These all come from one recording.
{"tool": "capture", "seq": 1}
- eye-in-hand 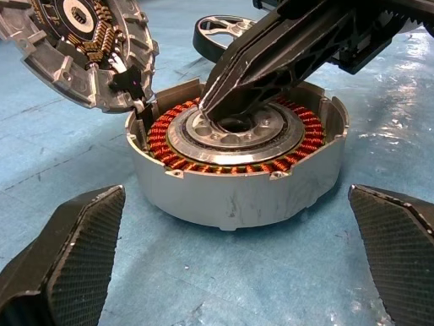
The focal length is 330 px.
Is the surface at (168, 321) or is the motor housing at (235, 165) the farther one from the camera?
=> The motor housing at (235, 165).
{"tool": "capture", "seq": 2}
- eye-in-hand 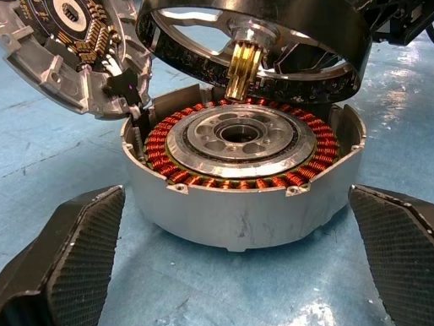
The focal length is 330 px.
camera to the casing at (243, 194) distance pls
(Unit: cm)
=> 9.8 centimeters.
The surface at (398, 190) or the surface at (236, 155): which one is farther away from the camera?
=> The surface at (398, 190).
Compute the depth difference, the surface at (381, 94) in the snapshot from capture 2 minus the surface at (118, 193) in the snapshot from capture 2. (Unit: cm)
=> 14.5 centimeters.
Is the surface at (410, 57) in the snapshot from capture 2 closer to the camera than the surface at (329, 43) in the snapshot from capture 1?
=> Nope.
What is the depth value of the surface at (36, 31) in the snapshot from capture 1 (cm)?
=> 11.6 centimeters.
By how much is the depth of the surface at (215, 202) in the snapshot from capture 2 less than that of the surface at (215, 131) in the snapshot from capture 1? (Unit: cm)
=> 4.4 centimeters.
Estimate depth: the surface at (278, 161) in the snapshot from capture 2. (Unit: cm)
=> 12.2 centimeters.
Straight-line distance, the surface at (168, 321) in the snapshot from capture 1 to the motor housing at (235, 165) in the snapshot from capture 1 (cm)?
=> 6.0 centimeters.
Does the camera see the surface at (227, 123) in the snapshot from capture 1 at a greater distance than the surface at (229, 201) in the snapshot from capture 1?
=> Yep.
